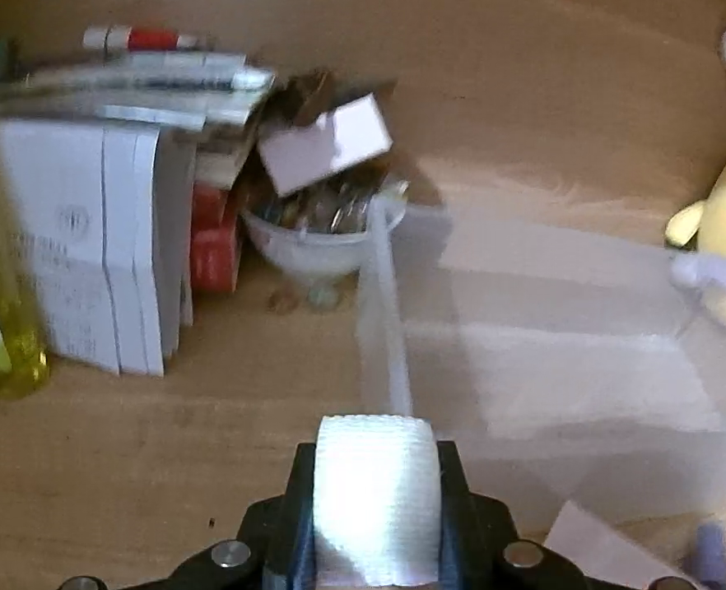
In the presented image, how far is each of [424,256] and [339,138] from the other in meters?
0.085

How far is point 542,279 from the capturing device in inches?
11.99

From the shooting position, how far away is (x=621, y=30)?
0.318 metres

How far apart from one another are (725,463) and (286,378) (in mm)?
228

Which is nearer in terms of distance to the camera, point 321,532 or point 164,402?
point 321,532

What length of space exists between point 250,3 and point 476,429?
30.0 centimetres

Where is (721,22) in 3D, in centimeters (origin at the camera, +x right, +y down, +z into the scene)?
(30.3, -24.2, 30.5)

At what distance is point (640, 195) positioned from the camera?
40.8 centimetres

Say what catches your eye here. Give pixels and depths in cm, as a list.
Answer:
- white gauze roll (375, 499): 8.8 cm
- wooden desk (50, 499): 18.3 cm

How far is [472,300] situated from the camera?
31.3cm

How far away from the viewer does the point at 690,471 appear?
0.585 ft

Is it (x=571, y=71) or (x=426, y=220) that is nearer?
(x=426, y=220)

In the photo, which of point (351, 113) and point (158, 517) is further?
point (351, 113)

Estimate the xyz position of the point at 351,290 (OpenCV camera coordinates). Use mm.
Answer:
(-7, -3, 330)

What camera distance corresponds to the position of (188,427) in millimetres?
231

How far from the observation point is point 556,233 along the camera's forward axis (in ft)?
0.930

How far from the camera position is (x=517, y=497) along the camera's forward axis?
0.176m

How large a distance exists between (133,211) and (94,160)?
28mm
